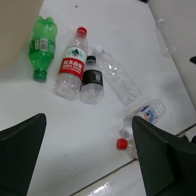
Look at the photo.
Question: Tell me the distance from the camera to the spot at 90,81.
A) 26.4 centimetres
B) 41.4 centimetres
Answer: B)

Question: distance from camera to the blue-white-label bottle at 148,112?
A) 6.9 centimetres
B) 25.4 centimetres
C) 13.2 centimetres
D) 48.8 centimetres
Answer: D)

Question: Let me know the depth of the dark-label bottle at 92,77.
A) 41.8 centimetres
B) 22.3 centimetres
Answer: A)

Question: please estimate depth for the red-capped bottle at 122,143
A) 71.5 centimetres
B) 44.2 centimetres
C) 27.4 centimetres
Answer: B)

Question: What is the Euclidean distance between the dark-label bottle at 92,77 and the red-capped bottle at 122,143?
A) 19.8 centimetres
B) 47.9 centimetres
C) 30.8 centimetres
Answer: A)

